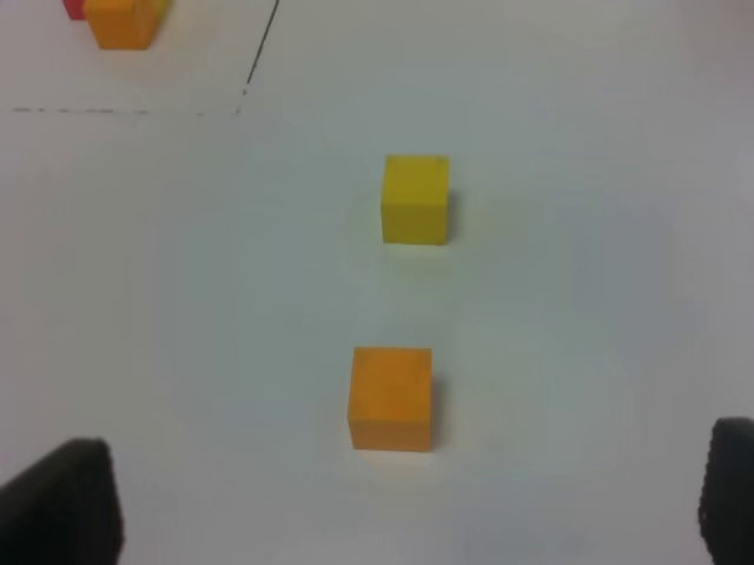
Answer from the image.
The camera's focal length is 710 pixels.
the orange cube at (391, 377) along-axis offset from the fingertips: 21.3 cm.
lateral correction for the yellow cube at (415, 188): Right.
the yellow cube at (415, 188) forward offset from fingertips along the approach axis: 31.8 cm.
